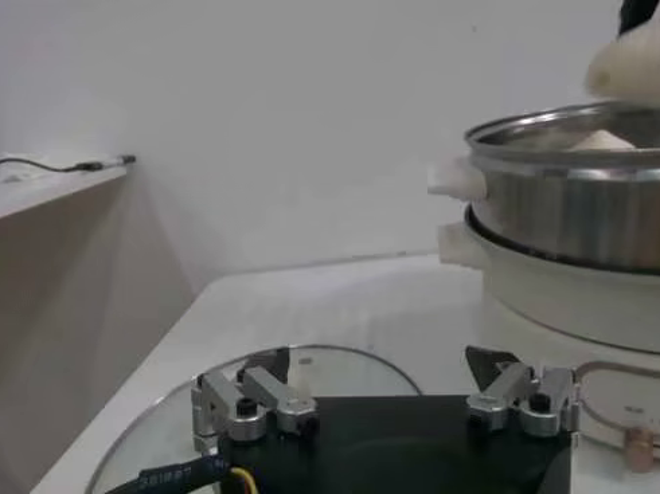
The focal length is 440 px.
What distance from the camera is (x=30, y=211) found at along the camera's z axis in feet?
2.561

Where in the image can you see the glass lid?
(179,416)

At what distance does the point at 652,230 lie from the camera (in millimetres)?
234

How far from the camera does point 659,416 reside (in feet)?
0.887

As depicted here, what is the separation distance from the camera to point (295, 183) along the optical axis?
711 mm

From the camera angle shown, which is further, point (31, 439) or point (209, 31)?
point (31, 439)

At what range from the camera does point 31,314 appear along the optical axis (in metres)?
0.857

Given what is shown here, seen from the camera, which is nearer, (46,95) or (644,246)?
(644,246)

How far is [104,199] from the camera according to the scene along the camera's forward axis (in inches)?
29.91

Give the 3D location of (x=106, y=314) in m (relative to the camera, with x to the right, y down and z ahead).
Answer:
(-0.411, 0.125, 0.837)

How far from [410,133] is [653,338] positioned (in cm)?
47.0

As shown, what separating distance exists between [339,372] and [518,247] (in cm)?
22.8

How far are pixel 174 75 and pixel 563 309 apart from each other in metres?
0.627

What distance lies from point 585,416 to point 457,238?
0.555ft

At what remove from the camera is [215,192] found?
732 mm

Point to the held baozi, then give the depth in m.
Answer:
(644, 65), 0.279 m

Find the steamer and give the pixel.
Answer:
(635, 216)

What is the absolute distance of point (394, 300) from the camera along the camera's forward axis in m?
0.586

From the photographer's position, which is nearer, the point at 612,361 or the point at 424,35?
the point at 612,361

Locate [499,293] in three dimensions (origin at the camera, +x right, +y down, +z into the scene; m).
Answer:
(0.140, 0.038, 0.355)
